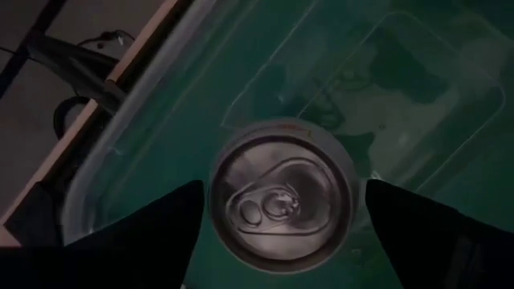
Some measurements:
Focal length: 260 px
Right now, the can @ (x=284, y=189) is 11mm from the gripper tips.
